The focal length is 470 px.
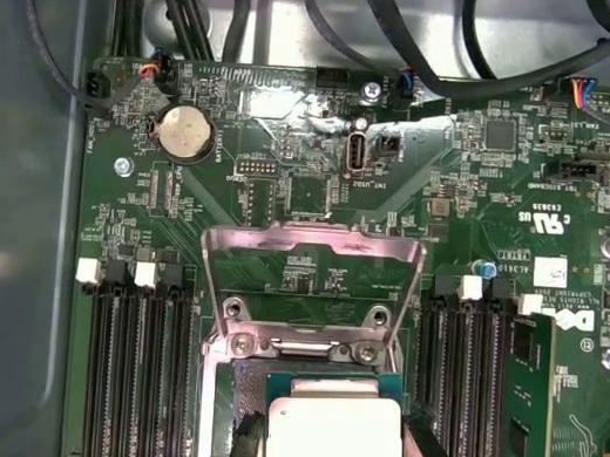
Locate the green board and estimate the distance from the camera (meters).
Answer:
[286, 197], 0.182 meters

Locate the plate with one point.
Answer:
[309,273]

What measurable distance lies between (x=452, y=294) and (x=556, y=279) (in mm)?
48

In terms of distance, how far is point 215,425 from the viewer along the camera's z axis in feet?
0.575

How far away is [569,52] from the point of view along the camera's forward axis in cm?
20.0

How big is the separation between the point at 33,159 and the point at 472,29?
173mm

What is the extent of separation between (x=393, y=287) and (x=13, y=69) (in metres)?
0.148

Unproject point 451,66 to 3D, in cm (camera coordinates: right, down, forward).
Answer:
(6.3, -7.0, 19.9)

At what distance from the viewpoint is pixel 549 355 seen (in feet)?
0.482

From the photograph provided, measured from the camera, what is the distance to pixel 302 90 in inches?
7.28

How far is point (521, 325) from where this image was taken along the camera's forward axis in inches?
6.50

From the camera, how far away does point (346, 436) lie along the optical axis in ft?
0.481

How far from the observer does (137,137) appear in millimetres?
183

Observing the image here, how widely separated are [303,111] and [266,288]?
0.233ft

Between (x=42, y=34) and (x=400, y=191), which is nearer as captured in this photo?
(x=42, y=34)

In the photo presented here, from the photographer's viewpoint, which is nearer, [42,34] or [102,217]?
[42,34]

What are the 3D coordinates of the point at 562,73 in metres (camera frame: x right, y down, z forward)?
(0.098, -0.059, 0.177)

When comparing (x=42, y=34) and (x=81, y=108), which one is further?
(x=81, y=108)

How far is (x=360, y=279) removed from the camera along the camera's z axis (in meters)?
0.181
